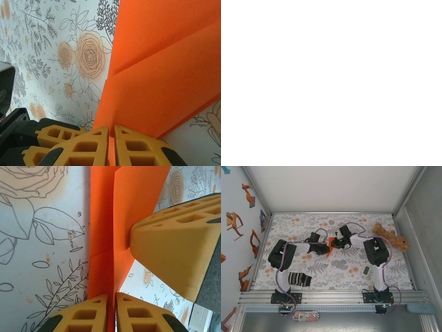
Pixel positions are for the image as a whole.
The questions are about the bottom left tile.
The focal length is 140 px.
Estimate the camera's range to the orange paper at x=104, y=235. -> Approx. 82 mm
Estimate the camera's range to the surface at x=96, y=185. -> Approx. 72 mm
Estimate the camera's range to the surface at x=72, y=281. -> Approx. 75 mm
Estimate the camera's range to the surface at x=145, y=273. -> Approx. 128 mm
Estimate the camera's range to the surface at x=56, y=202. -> Approx. 62 mm
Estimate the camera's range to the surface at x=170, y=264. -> Approx. 62 mm
